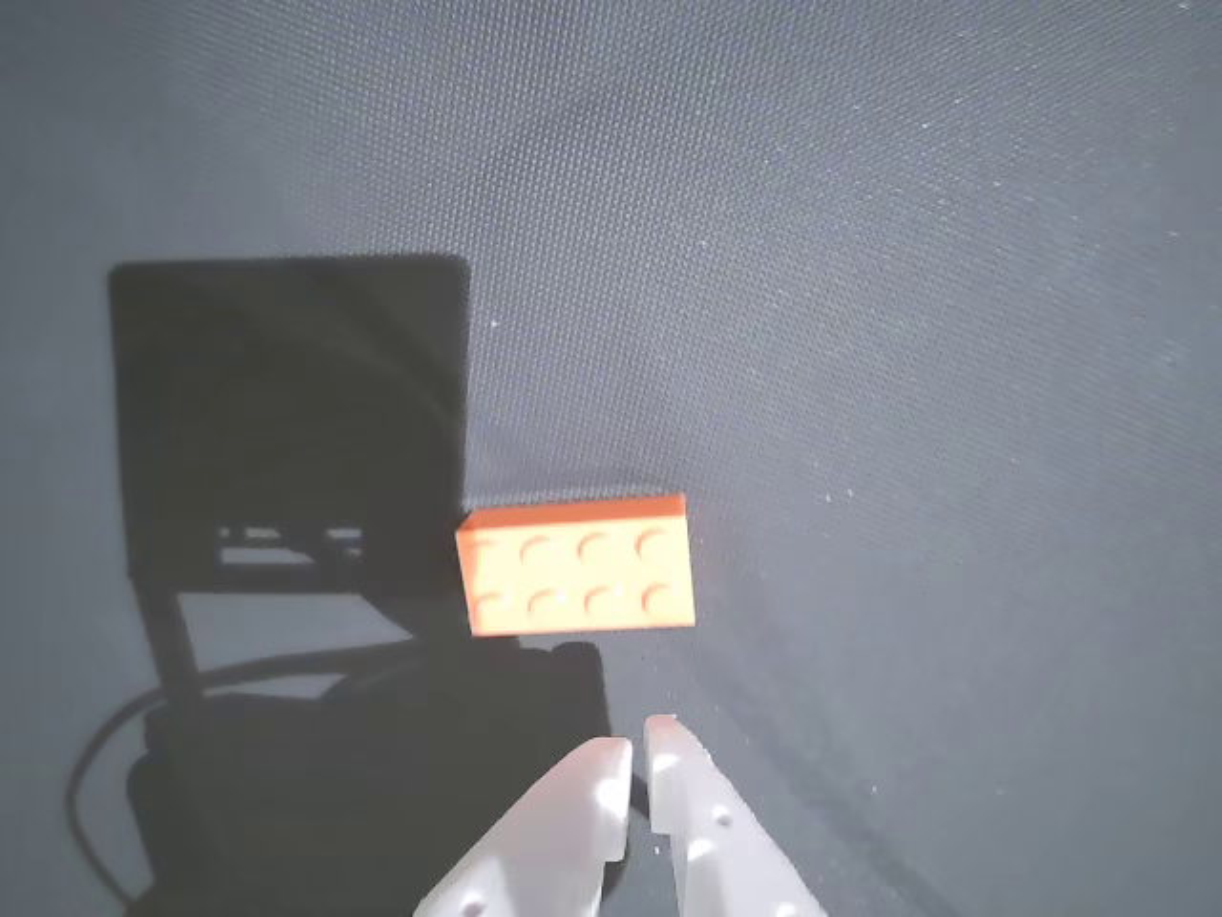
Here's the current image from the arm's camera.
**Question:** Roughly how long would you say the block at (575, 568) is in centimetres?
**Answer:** 2.9

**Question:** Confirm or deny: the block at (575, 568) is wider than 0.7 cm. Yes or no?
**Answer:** Yes

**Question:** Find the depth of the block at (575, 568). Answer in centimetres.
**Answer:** 8.5

